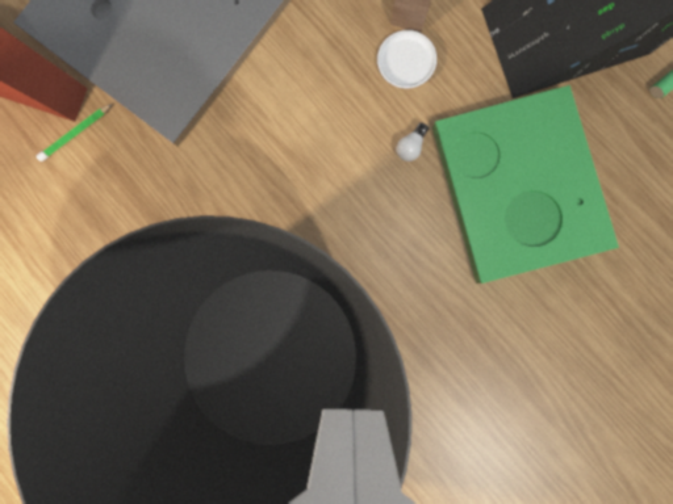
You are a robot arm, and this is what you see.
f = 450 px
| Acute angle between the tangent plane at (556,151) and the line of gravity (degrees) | 90 |
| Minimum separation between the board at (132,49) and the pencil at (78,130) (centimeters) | 0.6 |
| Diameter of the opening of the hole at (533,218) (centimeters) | 5.0 |
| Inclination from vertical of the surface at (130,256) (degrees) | 3 |
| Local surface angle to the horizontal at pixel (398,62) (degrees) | 0 |
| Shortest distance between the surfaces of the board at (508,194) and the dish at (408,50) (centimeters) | 4.0 |
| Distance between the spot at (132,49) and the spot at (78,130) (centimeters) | 9.3 |
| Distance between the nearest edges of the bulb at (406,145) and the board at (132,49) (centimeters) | 16.8 |
